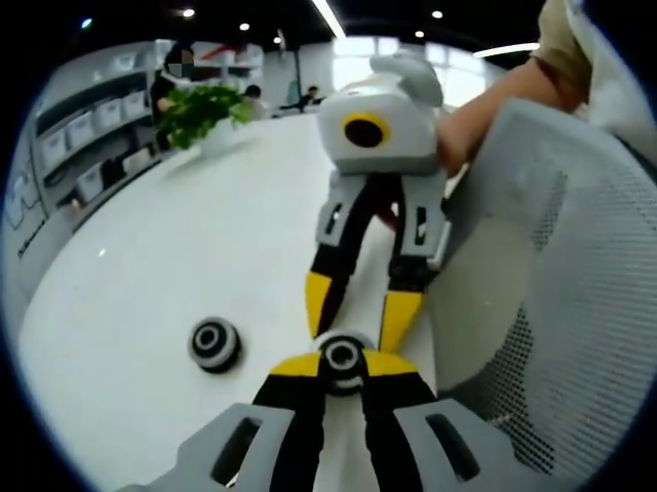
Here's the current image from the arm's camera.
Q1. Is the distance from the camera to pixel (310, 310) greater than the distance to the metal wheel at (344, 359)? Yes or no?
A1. Yes.

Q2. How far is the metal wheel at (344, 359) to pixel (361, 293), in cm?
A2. 6.7 centimeters.

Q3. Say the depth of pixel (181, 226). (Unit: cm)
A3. 28.7 centimeters.

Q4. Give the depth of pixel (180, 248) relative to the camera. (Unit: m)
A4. 0.242 meters.

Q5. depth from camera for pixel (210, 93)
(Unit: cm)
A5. 48.1 centimeters.

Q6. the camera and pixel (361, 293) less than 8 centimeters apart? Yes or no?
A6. No.

